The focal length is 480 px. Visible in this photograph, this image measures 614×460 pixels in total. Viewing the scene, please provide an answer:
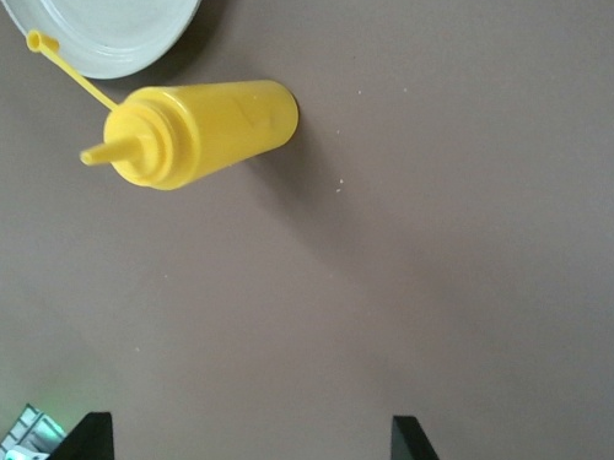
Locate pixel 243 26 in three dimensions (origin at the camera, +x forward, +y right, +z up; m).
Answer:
(0.332, -0.044, 0.140)

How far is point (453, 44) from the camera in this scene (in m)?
0.294

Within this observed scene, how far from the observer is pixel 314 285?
0.372 m

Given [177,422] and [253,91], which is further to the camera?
[177,422]

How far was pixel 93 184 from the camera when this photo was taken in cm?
41.7

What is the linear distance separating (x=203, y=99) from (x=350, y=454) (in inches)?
12.93

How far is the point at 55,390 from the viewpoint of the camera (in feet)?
1.726

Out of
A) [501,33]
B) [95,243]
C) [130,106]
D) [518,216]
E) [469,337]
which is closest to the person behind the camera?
[130,106]

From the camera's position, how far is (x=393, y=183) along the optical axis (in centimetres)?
32.9

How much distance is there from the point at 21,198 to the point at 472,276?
16.36 inches

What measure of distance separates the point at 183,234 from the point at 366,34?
21.3 centimetres

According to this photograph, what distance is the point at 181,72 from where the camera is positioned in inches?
14.06

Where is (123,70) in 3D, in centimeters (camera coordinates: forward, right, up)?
(34.7, -13.4, 11.6)

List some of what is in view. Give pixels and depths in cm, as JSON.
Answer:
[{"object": "bottle", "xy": [204, 135], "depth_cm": 22.8}, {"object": "beige plate", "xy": [102, 6], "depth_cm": 35.6}]

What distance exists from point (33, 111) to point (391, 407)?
0.401 metres

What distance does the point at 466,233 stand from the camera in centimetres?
32.3

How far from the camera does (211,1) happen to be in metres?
0.334

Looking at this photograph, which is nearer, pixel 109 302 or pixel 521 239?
pixel 521 239
